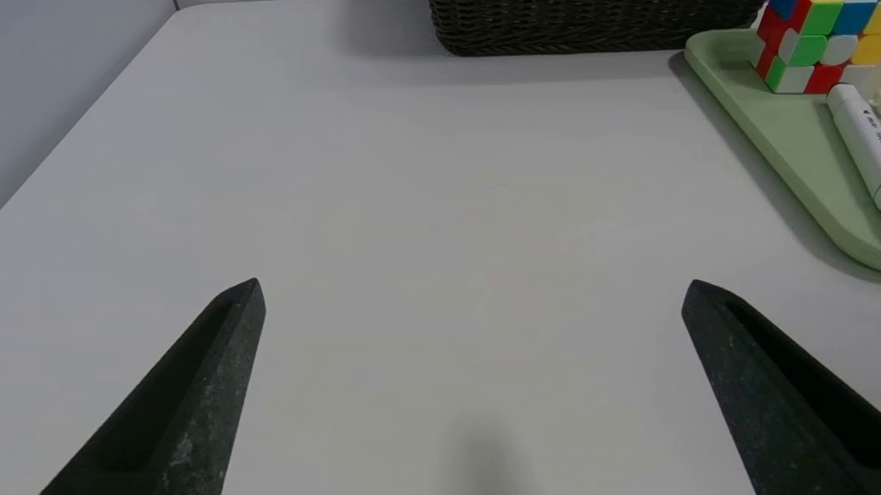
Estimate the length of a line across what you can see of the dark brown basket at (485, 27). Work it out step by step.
Actual size ~ 21.1 cm
Edge pixels: (436, 27), (723, 27)
Size in pixels = 723 - 436 = 287 px
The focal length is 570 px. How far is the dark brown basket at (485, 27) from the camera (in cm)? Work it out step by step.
Depth = focal length * actual size / size in pixels = 570 * 21.1 / 287 = 41.9 cm
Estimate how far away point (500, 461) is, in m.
0.20
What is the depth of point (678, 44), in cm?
42.0
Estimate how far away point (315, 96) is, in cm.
39.7
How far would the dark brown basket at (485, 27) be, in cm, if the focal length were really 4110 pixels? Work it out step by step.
Depth = focal length * actual size / size in pixels = 4110 * 21.1 / 287 = 302.2 cm
